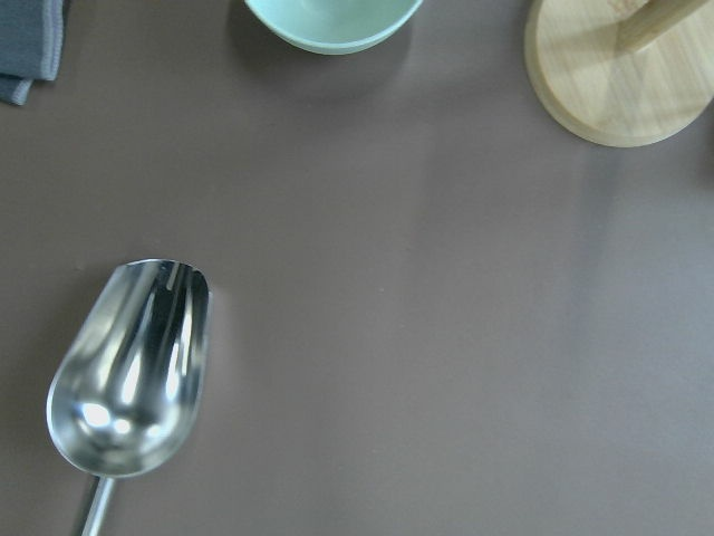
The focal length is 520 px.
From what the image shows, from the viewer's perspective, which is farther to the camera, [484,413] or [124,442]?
[484,413]

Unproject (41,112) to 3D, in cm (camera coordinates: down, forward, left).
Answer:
(-11.3, 37.8, 23.3)

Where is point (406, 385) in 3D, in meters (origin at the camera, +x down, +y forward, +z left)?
(0.088, 0.381, -0.036)

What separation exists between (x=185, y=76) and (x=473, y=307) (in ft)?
0.890

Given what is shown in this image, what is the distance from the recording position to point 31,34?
374 mm

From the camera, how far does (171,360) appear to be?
34.8 cm

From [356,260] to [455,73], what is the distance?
0.156 metres

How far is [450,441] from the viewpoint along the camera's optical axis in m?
0.381

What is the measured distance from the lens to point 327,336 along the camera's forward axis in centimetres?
38.1

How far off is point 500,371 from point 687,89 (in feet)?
0.800

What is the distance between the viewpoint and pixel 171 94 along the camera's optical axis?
37.8cm

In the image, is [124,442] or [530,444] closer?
[124,442]

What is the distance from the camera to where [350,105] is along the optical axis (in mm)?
379

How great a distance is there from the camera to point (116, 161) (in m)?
0.379

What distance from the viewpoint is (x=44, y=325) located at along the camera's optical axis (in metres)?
0.380

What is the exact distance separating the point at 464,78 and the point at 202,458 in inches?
13.37

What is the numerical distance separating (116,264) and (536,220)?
1.019ft

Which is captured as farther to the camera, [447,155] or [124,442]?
[447,155]

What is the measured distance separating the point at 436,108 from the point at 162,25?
0.690ft

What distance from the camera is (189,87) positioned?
378mm

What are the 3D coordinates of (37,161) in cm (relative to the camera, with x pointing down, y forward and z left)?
(-7.7, 37.9, 23.6)
